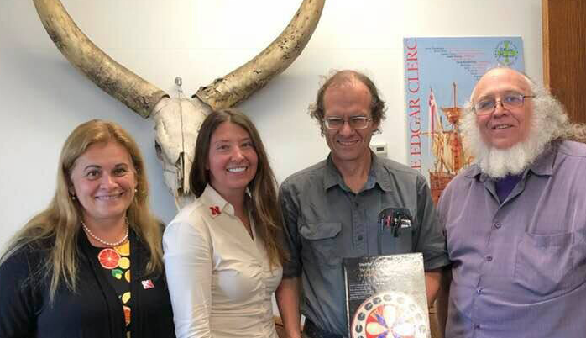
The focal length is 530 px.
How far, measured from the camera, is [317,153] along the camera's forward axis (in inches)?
106

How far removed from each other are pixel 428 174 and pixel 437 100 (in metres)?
0.39

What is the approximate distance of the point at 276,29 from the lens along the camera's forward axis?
258 cm

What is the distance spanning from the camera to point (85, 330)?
1411mm

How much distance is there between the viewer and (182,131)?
225 cm

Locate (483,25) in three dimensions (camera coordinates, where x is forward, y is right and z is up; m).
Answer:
(2.77, 1.02, 0.76)

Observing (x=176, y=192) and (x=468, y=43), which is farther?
(x=468, y=43)

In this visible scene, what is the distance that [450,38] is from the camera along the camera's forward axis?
2727 mm

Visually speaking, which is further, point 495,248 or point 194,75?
point 194,75

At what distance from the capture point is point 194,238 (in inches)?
56.9

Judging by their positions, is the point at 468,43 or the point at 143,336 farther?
the point at 468,43

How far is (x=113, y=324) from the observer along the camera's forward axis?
4.72ft

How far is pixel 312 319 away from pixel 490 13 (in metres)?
1.95

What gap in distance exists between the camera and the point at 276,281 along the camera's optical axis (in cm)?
164

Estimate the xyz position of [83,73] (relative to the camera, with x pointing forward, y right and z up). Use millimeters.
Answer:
(2299, -899, 411)

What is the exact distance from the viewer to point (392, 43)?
106 inches

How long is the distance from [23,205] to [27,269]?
3.97 feet

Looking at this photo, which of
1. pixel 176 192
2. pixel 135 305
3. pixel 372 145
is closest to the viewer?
pixel 135 305

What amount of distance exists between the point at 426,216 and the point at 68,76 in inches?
68.0

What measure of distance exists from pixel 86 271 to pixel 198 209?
0.34m

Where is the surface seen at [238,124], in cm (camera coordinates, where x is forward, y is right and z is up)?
(157, -16, 13)

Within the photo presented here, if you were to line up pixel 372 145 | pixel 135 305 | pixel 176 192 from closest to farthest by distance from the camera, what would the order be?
pixel 135 305 < pixel 176 192 < pixel 372 145

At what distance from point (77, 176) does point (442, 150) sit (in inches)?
73.0
